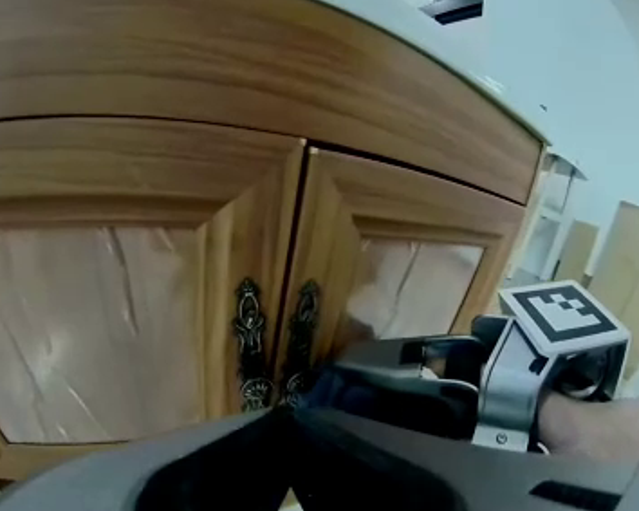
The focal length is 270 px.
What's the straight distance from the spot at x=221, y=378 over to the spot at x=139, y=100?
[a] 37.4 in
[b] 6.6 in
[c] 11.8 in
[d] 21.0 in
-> b
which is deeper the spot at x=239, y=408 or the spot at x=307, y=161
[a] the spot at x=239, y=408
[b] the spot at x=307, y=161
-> a
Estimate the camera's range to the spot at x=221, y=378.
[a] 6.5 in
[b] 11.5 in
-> a
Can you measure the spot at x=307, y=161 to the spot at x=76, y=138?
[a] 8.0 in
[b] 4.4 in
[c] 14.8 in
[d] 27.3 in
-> b
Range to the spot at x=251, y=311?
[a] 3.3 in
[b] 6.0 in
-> b
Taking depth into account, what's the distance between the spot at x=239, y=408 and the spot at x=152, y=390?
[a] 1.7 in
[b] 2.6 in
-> b
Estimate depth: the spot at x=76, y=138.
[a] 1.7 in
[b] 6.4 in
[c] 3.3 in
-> c
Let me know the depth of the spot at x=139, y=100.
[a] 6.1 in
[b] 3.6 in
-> b
